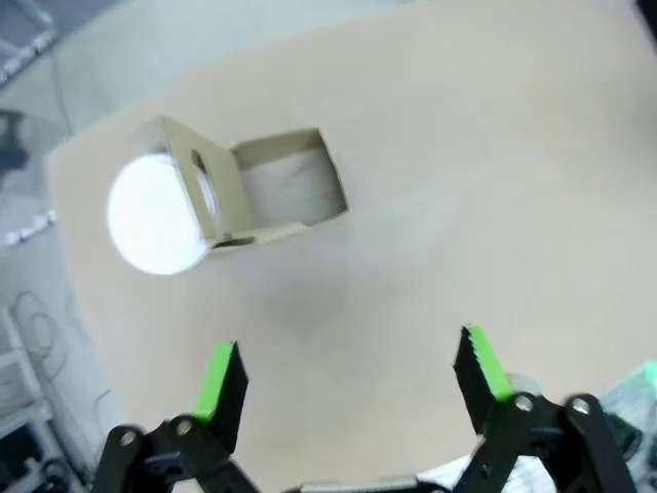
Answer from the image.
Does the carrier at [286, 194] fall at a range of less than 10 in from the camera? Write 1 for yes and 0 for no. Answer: 0
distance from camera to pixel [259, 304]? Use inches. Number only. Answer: 17.0
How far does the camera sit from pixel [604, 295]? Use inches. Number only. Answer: 16.4
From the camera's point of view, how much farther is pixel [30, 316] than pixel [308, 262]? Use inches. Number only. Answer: 38.0
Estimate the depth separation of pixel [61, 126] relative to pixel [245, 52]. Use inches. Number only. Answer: 37.9
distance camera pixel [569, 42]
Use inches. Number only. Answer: 15.8
